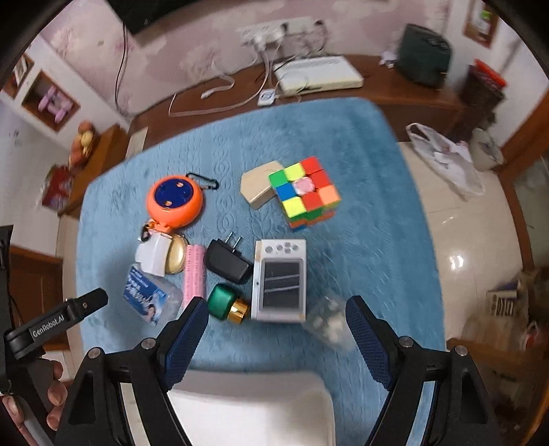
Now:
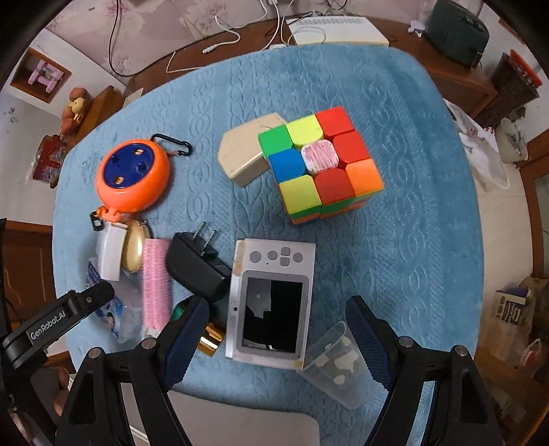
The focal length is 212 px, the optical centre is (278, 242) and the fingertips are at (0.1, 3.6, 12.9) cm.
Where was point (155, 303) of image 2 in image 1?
[195, 290]
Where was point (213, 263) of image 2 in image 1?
[241, 257]
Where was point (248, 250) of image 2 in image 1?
[264, 246]
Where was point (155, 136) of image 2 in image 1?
[189, 174]
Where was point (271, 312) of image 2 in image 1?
[281, 284]
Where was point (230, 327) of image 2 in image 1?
[254, 296]
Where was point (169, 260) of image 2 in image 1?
[207, 257]
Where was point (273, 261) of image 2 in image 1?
[280, 251]
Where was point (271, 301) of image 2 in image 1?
[281, 276]
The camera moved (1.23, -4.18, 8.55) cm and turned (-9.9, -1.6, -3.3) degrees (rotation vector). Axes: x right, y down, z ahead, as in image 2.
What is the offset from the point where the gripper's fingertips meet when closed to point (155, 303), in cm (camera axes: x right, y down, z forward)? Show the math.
Same point in image 1: (195, 290)
Lens distortion: too large to triangulate
Depth ≈ 15.8 cm
Right of the camera ≈ -10.7 cm
Down from the camera ≈ 5.4 cm
Offset = (right, down, depth) - fingertips = (-10.7, 5.4, 15.8) - (0.1, 3.6, 12.9) = (-10.8, 1.8, 2.9) cm
Would the fingertips close on that exact spot? no
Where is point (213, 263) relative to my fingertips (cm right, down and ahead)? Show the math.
Same point in image 1: (241, 257)
Lens distortion: small
With the camera's turn undone = (241, 257) rotated by (9.9, 1.6, 3.3) degrees = (247, 218)
Parallax in y = 218 - 263 = -45 px
Pixels from centre = 218 - 242 = -24 px
Depth = (focal length · move down - pixels from centre · move ahead) / parallax = (212 · (-4.18) - (-24) · 8.55) / (-45) = (-886.16 - (-205.2)) / (-45) = -680.96 / (-45) = 15.1 cm
Right of the camera ≈ -4.8 cm
Down from the camera ≈ 1.5 cm
Offset = (right, down, depth) - fingertips = (-4.8, 1.5, 15.1) - (0.1, 3.6, 12.9) = (-4.9, -2.1, 2.2) cm
Would the fingertips close on that exact spot? no
